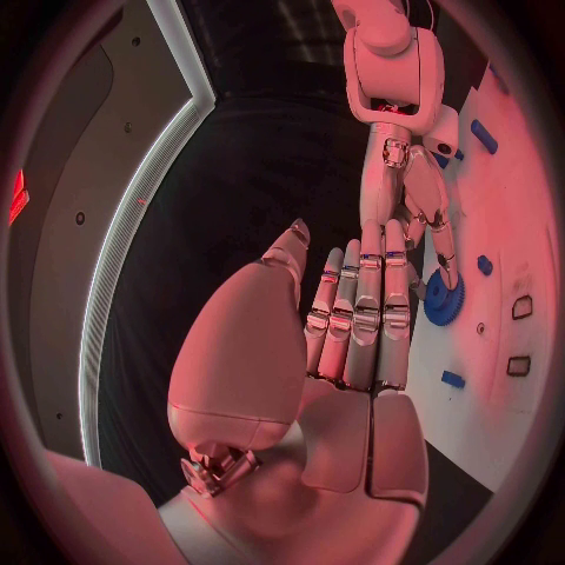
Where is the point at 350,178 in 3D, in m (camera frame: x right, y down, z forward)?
(0.301, -0.391, 0.655)

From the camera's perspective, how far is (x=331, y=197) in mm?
644

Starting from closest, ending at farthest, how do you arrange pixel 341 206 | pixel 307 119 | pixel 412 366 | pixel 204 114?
pixel 412 366 → pixel 341 206 → pixel 307 119 → pixel 204 114

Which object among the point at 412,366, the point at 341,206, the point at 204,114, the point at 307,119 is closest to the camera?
the point at 412,366

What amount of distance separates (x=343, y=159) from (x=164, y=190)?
1172 millimetres

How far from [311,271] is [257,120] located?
0.946 m

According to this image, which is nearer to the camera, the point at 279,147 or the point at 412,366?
the point at 412,366

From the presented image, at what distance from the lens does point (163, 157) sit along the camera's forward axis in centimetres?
88.3

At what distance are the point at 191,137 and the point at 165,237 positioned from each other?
2.688 ft

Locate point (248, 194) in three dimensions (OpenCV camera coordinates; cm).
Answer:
(-17.4, -33.8, 71.4)

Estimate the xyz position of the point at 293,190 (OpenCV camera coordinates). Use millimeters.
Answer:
(37, -335, 679)

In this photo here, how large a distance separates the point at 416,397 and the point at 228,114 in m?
1.603

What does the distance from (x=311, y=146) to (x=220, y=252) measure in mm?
637

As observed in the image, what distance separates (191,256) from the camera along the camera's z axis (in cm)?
69.2

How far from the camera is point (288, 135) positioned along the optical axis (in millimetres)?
780

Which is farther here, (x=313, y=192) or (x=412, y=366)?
(x=313, y=192)

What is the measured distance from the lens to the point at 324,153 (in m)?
0.710

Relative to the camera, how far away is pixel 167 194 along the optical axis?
857 millimetres

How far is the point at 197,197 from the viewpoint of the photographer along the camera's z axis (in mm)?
782

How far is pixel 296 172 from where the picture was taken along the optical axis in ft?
2.302

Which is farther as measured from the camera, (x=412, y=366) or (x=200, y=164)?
(x=200, y=164)

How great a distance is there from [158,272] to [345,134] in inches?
47.62

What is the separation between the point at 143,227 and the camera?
840 millimetres
